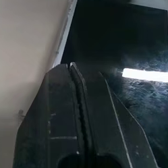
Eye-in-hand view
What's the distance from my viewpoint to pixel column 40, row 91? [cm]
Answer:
Roughly 7.5 cm
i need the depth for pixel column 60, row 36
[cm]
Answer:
Roughly 14.1 cm
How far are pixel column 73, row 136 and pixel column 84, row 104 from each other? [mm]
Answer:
Roughly 10 mm
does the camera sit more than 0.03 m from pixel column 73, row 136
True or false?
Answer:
True
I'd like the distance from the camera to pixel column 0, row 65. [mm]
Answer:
Roughly 127 mm
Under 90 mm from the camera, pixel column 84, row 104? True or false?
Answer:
True
